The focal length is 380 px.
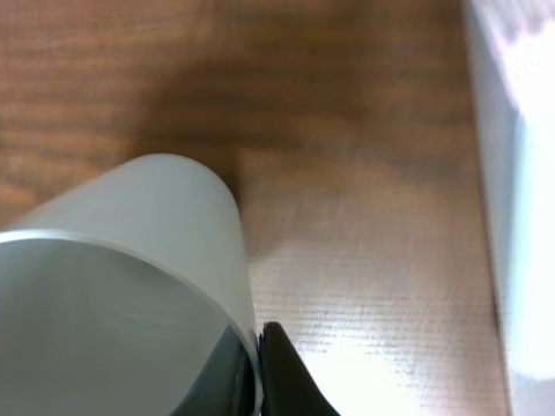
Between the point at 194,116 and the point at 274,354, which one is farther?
the point at 194,116

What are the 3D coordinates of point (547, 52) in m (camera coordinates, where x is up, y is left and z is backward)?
(0.055, -0.095, -0.140)

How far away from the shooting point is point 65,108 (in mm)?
159

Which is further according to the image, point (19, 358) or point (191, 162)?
point (191, 162)

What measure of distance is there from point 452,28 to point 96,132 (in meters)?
0.148

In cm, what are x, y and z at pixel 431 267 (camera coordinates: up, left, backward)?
(-2.4, -6.2, -15.6)

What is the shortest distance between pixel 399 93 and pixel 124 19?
0.116 metres

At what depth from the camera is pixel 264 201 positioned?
0.158m

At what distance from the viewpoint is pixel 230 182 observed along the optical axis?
15.7cm

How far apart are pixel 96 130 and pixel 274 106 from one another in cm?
7.9

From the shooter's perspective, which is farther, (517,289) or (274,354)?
(517,289)

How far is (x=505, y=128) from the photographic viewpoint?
0.477 ft

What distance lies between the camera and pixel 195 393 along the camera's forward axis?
60 mm

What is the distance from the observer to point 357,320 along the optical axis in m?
0.162

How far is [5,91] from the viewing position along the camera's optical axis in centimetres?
15.9

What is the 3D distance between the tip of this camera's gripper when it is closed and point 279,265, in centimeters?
6.8

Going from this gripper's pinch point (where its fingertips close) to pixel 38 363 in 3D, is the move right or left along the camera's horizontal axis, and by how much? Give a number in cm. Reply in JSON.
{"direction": "left", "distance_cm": 5.5}

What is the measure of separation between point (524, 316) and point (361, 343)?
6.3 cm

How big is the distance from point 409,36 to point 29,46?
159 mm

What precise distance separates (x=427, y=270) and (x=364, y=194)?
40 mm

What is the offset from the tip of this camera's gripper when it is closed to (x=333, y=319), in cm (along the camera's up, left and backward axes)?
(-1.4, -3.2, -6.8)

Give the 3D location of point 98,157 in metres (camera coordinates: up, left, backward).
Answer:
(0.022, 0.080, -0.161)

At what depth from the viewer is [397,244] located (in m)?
0.156

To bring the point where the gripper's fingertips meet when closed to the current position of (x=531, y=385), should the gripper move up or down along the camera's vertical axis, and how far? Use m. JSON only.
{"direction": "down", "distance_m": 0.038}

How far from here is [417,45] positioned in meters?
0.144
